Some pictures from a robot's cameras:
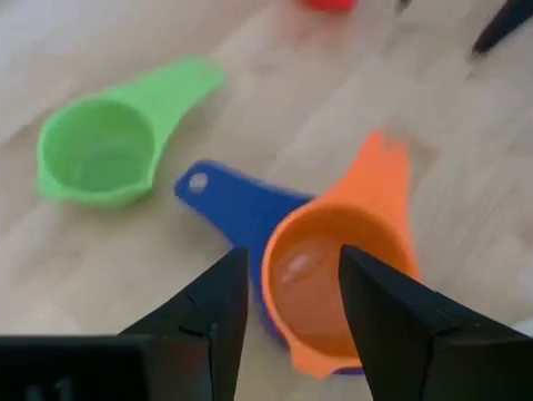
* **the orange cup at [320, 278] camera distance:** 20.8 cm
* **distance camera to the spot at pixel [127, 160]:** 22.8 cm
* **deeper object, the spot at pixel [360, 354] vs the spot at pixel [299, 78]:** the spot at pixel [299, 78]
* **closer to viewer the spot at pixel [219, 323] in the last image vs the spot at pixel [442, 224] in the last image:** the spot at pixel [219, 323] in the last image
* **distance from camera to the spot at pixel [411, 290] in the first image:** 7.5 cm
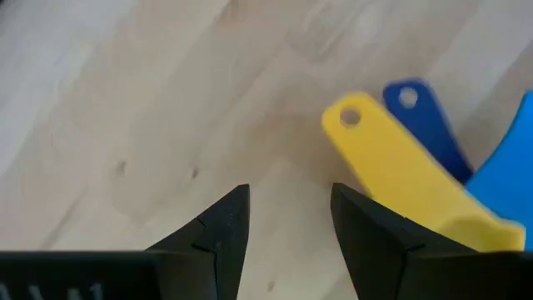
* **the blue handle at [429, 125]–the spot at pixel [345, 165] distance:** 6.3 cm
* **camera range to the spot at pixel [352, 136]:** 13.6 cm
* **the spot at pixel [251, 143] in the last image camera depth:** 19.0 cm
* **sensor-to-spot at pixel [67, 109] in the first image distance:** 20.2 cm
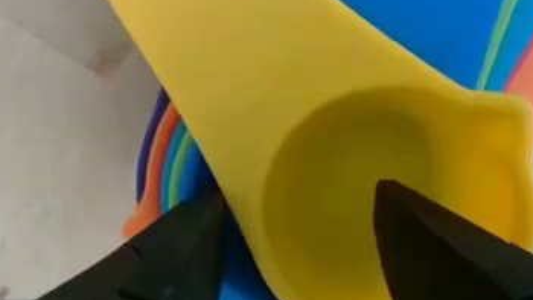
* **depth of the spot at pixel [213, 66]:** 9.3 cm
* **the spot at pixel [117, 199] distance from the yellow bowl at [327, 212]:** 8.9 cm
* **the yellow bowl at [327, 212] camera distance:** 10.7 cm
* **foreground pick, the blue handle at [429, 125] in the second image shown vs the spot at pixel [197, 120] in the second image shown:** the blue handle at [429, 125] in the second image shown
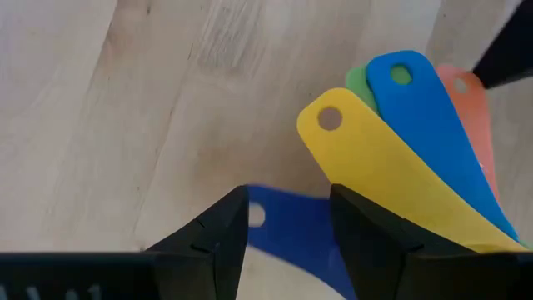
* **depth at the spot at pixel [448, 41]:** 18.2 cm
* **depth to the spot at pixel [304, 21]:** 16.4 cm
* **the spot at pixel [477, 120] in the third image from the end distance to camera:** 19.9 cm
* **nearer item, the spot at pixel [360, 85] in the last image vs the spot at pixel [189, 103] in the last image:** the spot at pixel [360, 85] in the last image
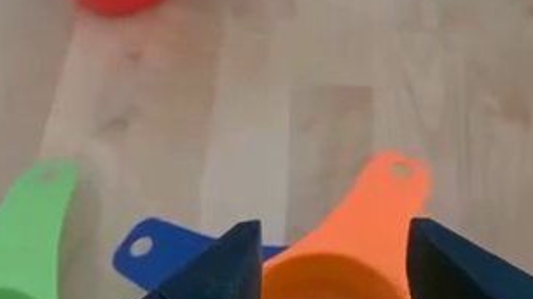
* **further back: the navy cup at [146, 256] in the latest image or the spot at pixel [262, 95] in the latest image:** the spot at pixel [262, 95] in the latest image
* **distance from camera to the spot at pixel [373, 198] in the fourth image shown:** 10.5 cm
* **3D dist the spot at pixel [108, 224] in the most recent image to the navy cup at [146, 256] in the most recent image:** 2.8 cm
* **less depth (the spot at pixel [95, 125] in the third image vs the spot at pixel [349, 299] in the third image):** the spot at pixel [349, 299] in the third image
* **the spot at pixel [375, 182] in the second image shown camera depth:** 13.1 cm
